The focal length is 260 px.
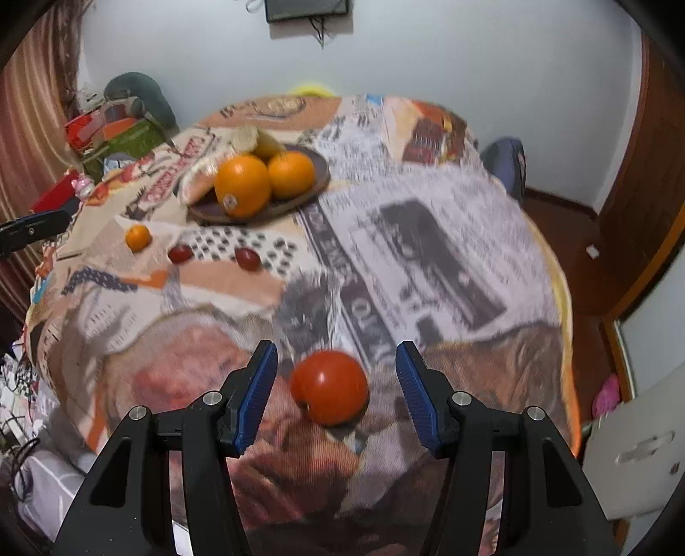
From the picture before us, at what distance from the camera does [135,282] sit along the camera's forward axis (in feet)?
0.732

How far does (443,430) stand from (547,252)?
353mm

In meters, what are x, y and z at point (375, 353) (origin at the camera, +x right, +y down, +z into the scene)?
(0.030, 0.052, 0.189)

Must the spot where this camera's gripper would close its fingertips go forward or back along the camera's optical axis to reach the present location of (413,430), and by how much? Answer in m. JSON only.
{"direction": "forward", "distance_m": 0.025}

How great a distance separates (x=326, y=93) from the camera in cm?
110.7

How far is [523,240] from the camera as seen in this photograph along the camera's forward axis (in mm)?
262

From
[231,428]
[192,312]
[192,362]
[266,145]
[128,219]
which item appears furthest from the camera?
[128,219]

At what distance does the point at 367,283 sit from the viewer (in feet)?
0.736

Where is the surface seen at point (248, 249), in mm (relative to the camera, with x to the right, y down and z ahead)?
(-80, -32, 235)

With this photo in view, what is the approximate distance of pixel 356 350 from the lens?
0.191m

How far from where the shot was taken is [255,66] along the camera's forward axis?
991 millimetres

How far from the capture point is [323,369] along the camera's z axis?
0.482 feet

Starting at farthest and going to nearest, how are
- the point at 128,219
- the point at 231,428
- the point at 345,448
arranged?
the point at 128,219 > the point at 345,448 > the point at 231,428

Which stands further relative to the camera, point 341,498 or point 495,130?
point 495,130

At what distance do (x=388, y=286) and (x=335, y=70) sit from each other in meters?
1.317

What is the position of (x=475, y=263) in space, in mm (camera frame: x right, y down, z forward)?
(139, -20, 236)

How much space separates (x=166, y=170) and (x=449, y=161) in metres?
0.489

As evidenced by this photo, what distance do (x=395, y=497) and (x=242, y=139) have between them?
0.339 meters

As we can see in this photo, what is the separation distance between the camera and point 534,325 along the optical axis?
196 mm

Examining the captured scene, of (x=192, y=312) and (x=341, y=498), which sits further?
(x=192, y=312)

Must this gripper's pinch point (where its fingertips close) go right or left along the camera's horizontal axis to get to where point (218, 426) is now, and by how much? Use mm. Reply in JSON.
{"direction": "left", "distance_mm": 35}

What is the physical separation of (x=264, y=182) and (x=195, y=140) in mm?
382

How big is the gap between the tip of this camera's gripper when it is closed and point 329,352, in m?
0.029

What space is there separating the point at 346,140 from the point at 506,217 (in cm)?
30.0

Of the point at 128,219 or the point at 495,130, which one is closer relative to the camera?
the point at 128,219

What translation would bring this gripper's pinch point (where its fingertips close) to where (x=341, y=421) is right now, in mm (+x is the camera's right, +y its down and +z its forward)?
(3, 48, 17)

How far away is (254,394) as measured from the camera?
79mm
